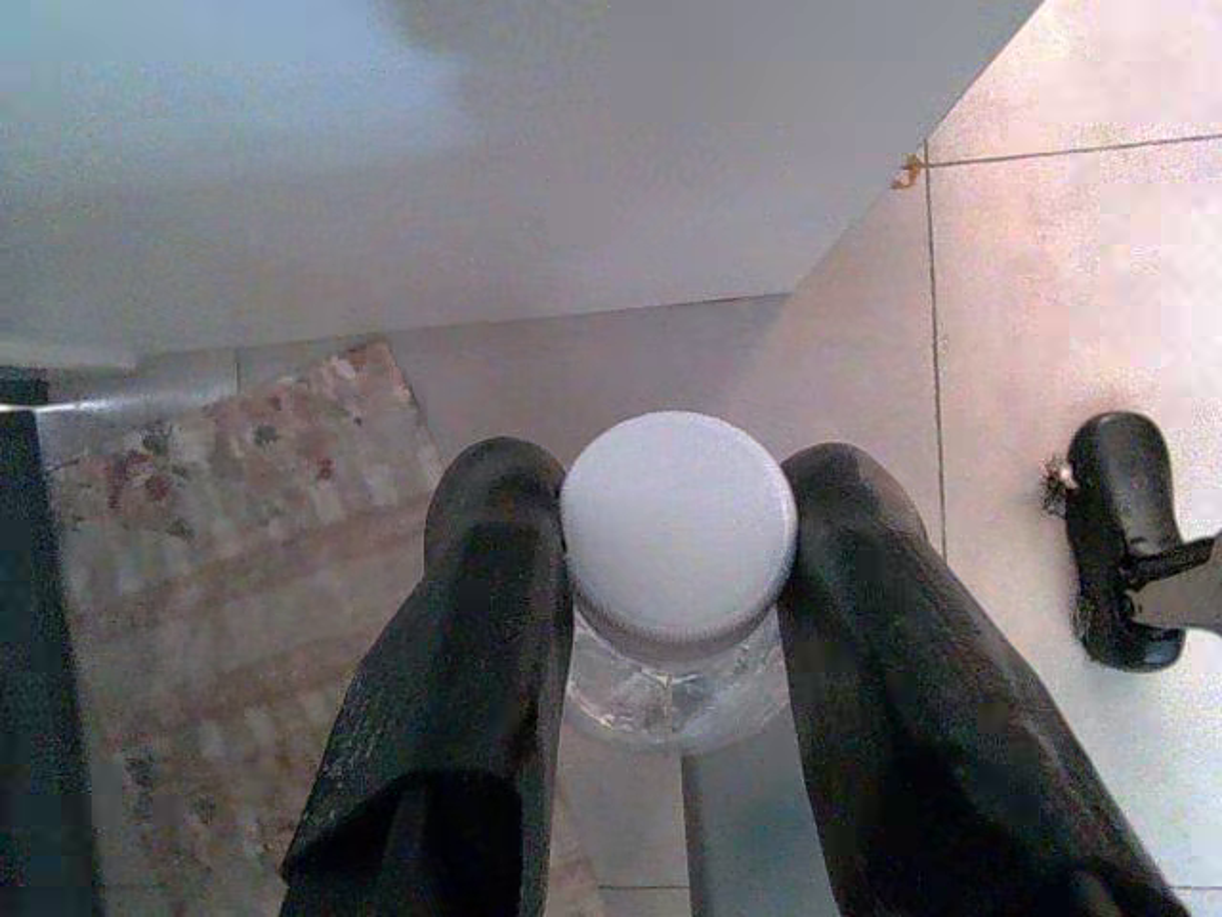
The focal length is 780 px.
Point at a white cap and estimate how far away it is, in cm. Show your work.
Location: (676, 505)
Endpoints: (678, 413), (678, 660)
Size in the image = 660 − 413 = 247 px
Real size ≈ 2.8 cm
Depth = focal length × real size ÷ size in the image = 780 × 2.8 ÷ 247 = 8.8 cm
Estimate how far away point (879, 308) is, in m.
0.602
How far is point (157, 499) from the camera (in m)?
0.679
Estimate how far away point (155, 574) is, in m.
0.685
